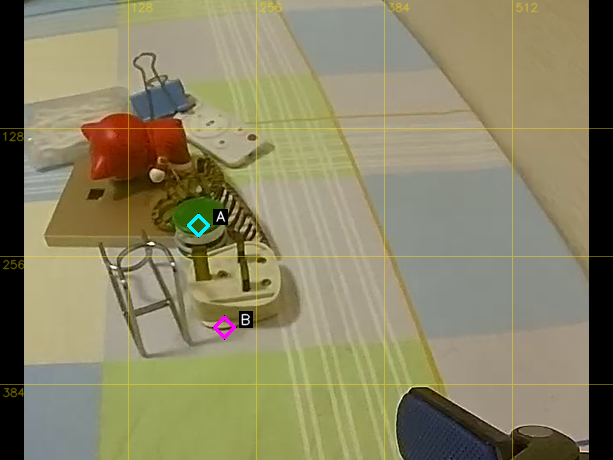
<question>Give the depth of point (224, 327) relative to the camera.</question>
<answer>340 mm.</answer>
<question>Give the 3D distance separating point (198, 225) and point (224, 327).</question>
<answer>61 mm.</answer>
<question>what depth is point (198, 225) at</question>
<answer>358 mm.</answer>
